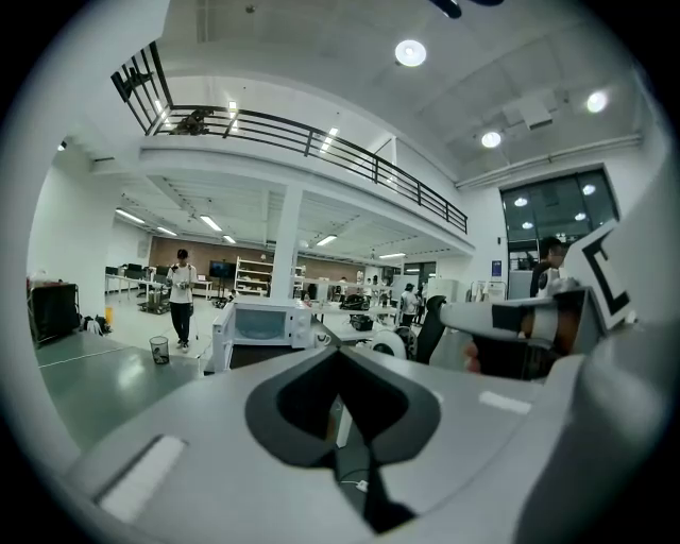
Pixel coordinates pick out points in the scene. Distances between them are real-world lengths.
distance from the point at (400, 191) to the point at (444, 264)? -> I'd say 3.52 m.
Camera distance of the point at (217, 305)? -> It's roughly 4.70 m from the lens.
The point at (444, 264) and the point at (311, 132): which is further from the camera? -> I'd go with the point at (444, 264).
camera to the point at (456, 152) distance pls -> I'd estimate 3.60 m.
Please determine whether the point at (445, 272) is closer to the camera than the point at (400, 191). -> No.
The point at (461, 141) closer than 7.6 m to the lens? -> Yes.
Not the pixel distance, the real one: how far is the point at (456, 152) from the point at (445, 272)? -> It comes to 3.95 m.
